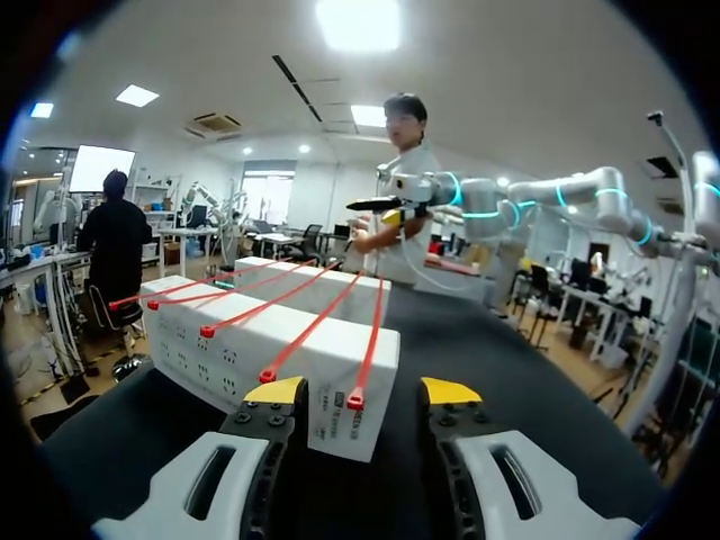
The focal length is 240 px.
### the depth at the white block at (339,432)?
0.5 feet

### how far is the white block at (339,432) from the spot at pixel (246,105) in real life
12.4 feet

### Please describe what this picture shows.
A wide-angle view from above a robot gripper shows white boxes with red zip ties laid across them on a dark table, with a robotic arm and a person beyond it and another person standing at the left in a workshop-like room.

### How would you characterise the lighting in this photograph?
The scene is brightly lit by overhead ceiling lights.

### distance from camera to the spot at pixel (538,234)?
14.2 feet

